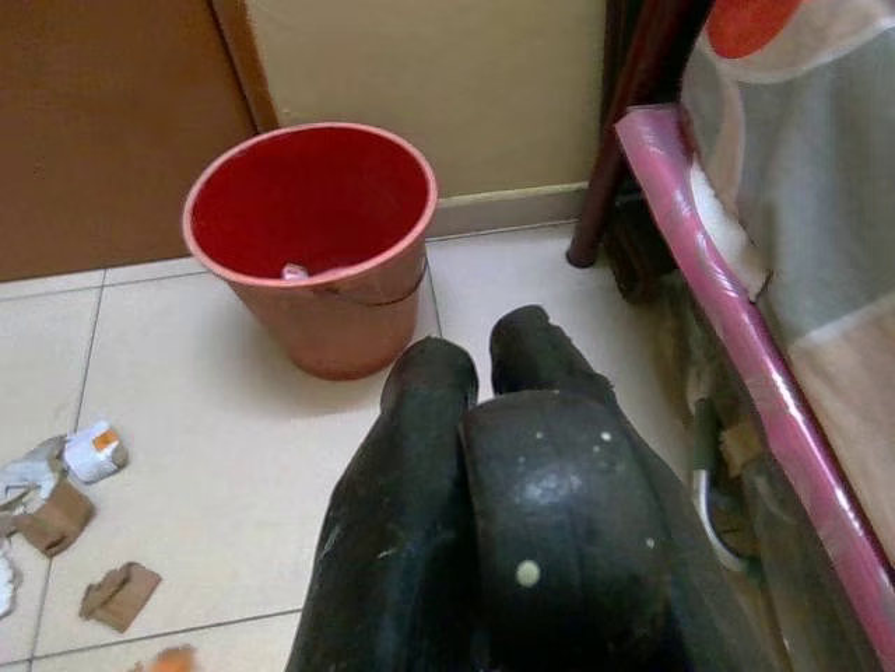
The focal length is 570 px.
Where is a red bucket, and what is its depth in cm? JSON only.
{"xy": [312, 238], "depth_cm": 85.1}
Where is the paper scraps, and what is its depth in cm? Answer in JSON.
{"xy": [56, 518], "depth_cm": 71.8}
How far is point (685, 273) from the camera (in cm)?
56.4
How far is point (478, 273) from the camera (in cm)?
92.5
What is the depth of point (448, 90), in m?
0.752
